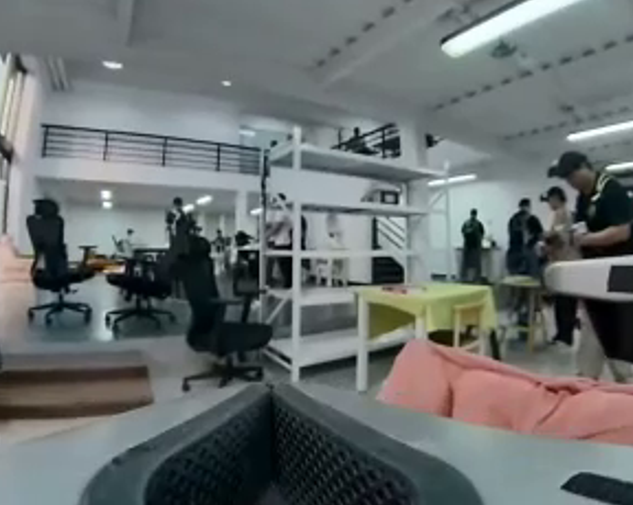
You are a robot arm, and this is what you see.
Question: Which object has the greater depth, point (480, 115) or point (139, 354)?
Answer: Point (480, 115)

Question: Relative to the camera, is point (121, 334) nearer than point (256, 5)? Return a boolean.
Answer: False

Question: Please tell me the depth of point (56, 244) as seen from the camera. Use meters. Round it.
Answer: 2.5 meters

